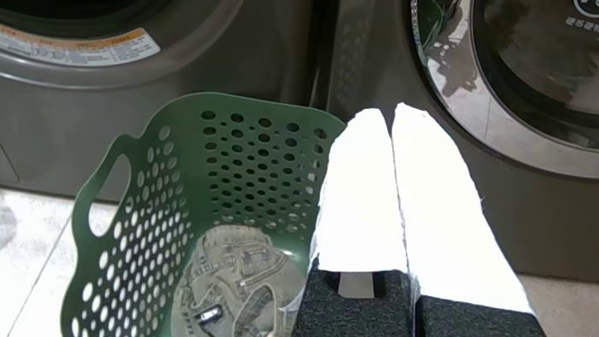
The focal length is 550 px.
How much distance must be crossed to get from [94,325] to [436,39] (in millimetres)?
503

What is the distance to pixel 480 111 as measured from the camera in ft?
2.218

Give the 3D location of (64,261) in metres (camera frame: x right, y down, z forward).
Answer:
(-0.388, 0.153, 0.955)

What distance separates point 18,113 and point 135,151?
273mm

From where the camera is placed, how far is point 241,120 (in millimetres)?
800

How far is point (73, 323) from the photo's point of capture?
58.8 cm

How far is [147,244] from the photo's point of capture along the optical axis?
0.774 metres

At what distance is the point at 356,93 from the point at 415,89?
0.080 meters

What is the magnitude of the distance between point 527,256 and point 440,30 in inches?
19.77

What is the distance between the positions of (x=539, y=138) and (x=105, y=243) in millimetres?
539

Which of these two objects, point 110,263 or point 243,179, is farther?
point 243,179

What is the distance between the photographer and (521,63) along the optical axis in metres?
0.622

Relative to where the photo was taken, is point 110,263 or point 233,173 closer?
point 110,263

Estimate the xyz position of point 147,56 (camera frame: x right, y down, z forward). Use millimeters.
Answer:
(-206, -155, 768)

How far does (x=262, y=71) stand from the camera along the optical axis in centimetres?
74.6

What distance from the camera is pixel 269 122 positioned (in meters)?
0.795

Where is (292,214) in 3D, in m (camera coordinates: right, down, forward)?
(-0.010, 0.076, 0.933)

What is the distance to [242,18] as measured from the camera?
67.8 centimetres

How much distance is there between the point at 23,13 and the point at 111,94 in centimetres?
15.3

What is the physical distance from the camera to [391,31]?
63.2cm
